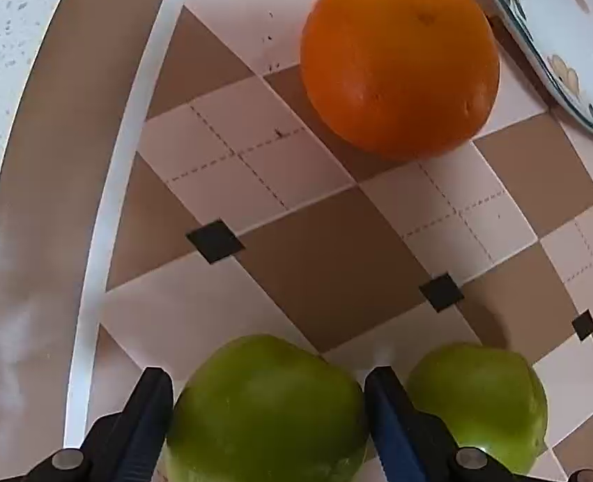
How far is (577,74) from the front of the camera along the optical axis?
15.5 centimetres

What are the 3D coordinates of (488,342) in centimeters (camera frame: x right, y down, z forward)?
(7.6, 3.9, 15.3)

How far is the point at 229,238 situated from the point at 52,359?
0.251ft

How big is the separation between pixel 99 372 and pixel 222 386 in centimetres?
6.0

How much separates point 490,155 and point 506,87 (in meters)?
0.033

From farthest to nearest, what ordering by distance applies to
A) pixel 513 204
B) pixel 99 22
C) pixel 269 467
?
pixel 513 204
pixel 99 22
pixel 269 467

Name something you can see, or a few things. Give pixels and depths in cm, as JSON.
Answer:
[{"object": "loose orange", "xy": [398, 58], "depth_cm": 10.1}, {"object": "green fruit", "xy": [263, 438], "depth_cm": 9.0}]

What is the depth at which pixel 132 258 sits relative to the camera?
5.26 inches

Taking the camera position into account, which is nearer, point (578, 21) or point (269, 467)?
point (269, 467)

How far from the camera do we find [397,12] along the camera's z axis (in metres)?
0.100

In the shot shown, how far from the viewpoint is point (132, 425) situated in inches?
3.17

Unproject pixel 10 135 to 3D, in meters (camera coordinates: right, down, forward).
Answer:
(-0.103, -0.040, 0.127)

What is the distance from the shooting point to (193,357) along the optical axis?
0.136 meters

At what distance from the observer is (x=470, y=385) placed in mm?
106

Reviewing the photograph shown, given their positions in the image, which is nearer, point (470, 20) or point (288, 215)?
point (470, 20)

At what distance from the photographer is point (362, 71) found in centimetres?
10.4

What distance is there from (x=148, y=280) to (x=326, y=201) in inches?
2.56

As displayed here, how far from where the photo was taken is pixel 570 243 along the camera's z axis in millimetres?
160
